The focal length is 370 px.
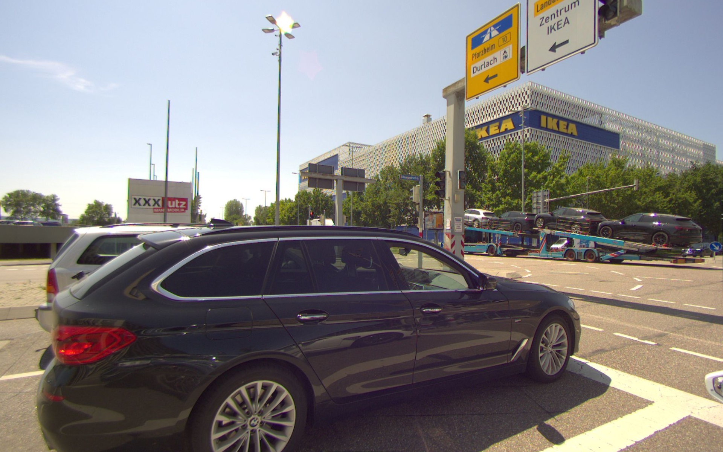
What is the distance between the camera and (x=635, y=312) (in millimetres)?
6742

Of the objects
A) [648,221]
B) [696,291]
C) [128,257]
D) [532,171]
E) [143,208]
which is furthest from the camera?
[532,171]

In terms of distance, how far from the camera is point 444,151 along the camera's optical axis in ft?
38.0

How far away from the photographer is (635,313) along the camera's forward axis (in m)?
6.71

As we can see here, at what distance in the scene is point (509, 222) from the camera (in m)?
28.9

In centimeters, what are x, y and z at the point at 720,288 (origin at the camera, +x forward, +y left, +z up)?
(995, -955, -154)

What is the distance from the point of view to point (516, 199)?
5019 cm

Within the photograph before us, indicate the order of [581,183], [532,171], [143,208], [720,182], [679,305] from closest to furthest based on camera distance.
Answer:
[679,305] → [143,208] → [532,171] → [581,183] → [720,182]

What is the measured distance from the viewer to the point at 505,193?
5213cm

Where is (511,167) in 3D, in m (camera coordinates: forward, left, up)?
(51.27, -20.34, 8.21)

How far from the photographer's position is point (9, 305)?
19.5 feet

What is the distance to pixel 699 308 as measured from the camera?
726cm

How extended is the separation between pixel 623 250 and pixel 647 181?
151 feet

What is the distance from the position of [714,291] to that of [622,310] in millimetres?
4870

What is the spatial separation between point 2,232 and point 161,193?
1082 cm

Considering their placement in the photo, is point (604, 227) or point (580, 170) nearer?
point (604, 227)

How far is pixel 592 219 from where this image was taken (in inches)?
884

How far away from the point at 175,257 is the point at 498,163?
2229 inches

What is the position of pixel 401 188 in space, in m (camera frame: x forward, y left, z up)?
(71.85, -7.19, 7.42)

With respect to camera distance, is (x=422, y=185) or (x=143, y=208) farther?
(x=422, y=185)

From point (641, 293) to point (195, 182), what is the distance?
5329 centimetres

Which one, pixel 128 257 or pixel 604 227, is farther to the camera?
pixel 604 227

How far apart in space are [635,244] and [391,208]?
5257cm
